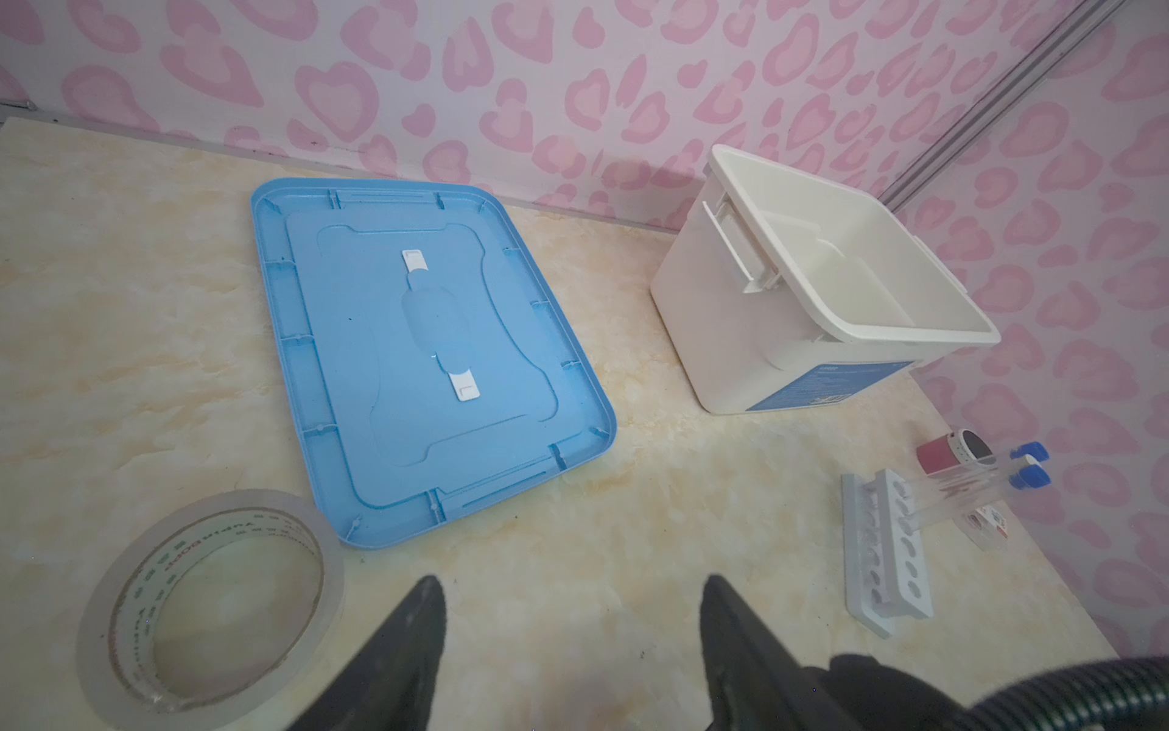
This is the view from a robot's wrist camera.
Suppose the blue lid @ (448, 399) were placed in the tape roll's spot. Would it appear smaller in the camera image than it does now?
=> no
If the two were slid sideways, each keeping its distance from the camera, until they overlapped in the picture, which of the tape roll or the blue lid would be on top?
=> the tape roll
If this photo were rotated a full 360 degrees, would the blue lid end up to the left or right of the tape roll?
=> right
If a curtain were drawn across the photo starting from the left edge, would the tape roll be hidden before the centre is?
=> yes
